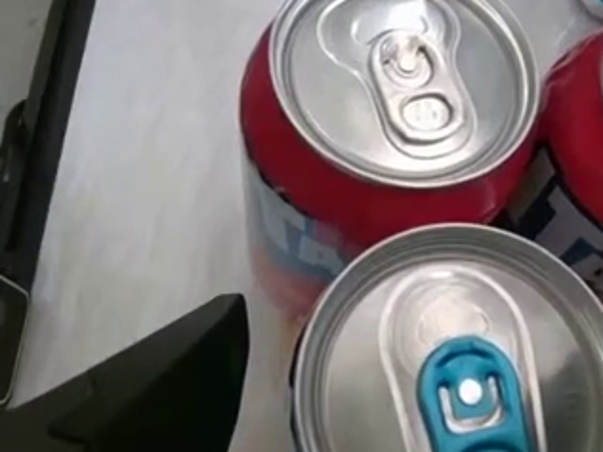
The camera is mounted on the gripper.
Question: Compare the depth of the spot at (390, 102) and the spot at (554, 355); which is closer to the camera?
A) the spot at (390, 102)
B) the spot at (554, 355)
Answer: B

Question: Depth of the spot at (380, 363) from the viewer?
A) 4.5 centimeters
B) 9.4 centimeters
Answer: B

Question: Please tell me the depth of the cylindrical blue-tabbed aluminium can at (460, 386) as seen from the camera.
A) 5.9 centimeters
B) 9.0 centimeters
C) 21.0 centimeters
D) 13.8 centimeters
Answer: B

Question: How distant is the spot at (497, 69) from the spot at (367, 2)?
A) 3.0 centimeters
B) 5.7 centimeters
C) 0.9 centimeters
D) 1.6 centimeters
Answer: A

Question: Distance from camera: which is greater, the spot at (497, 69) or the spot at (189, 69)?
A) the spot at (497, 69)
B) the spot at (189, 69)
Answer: B

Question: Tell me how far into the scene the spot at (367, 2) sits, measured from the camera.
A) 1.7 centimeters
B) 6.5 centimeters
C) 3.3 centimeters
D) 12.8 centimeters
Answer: D

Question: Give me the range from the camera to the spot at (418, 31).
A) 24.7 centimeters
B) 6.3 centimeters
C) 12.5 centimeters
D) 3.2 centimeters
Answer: C

